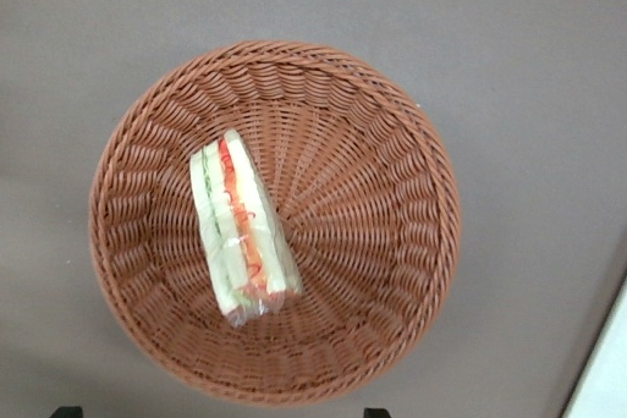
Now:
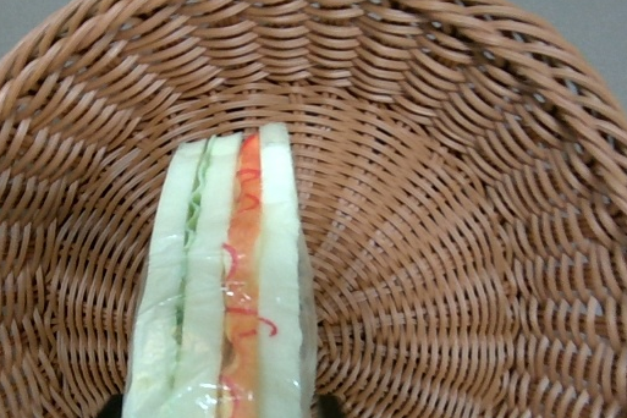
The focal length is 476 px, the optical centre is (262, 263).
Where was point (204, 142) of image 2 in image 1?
[201, 150]
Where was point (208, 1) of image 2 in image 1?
[180, 91]
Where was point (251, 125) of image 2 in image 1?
[220, 133]
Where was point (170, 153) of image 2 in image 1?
[187, 162]
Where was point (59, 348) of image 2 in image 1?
[168, 279]
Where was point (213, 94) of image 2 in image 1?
[197, 126]
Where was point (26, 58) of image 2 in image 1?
[115, 144]
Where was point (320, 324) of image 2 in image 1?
[289, 217]
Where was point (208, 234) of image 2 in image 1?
[216, 189]
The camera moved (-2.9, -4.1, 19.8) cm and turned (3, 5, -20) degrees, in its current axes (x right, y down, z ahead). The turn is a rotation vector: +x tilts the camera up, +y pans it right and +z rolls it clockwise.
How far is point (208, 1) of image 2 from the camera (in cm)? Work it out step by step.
Same point in image 1: (180, 91)
Lens distortion: small
With the camera's turn undone = (180, 91) rotated by (-3, -5, 20) degrees = (199, 92)
Disparity in y = 92 - 1 = 91 px
Pixels from centre = 92 - 263 = -171 px
Depth = (focal length × move down - pixels from centre × move ahead) / disparity = (476 × (-4.1) - (-171) × 19.8) / 91 = (-1951.6 - (-3385.8)) / 91 = 1434.2 / 91 = 15.8 cm
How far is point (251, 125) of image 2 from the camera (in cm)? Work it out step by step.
Same point in image 1: (220, 133)
Lens distortion: small
With the camera's turn undone = (220, 133) rotated by (-3, -5, 20) degrees = (222, 145)
Disparity in x = 222 - 251 = -29 px
Pixels from centre = 222 - 262 = -40 px
Depth = (focal length × move right - pixels from centre × move ahead) / disparity = (476 × (-2.9) - (-40) × 19.8) / (-29) = (-1380.4 - (-792)) / (-29) = -588.4 / (-29) = 20.3 cm
